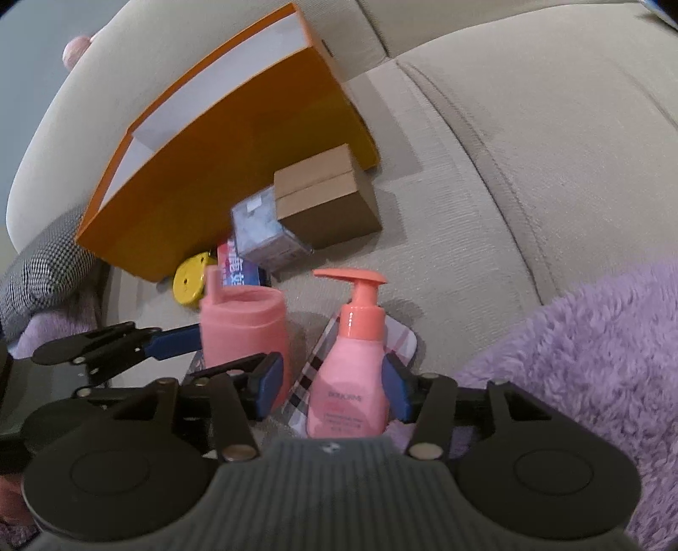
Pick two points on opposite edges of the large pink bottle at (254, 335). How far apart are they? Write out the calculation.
Real span ≈ 5.3 cm
Endpoints: (201, 339), (287, 333)
Span in pixels = √((287 − 201)² + (339 − 333)²) = 86 px
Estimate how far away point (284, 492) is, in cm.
4.7
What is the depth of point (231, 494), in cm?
4.5
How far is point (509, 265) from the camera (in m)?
0.213
